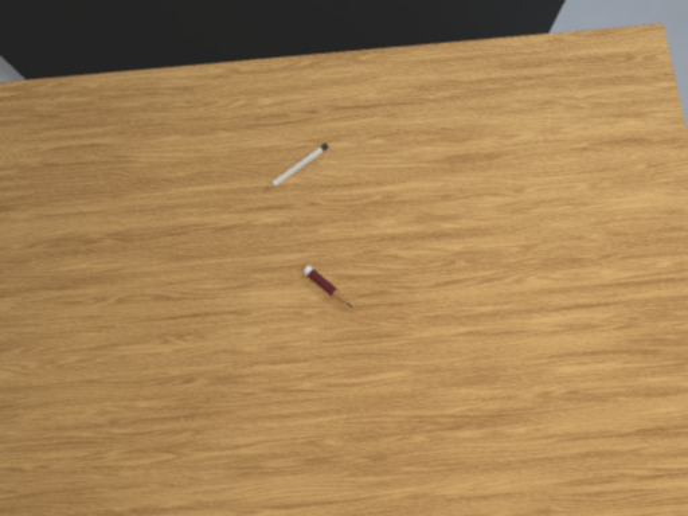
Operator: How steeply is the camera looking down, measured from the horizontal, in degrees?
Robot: 77
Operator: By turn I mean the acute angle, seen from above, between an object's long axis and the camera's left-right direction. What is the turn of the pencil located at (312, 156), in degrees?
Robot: 37
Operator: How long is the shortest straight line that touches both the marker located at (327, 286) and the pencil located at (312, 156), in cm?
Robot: 13.9
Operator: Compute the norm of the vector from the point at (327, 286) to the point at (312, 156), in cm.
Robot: 21.2
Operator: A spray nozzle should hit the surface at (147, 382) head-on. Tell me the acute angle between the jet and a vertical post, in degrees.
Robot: 0
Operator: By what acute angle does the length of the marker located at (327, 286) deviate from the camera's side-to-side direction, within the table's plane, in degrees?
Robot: 40
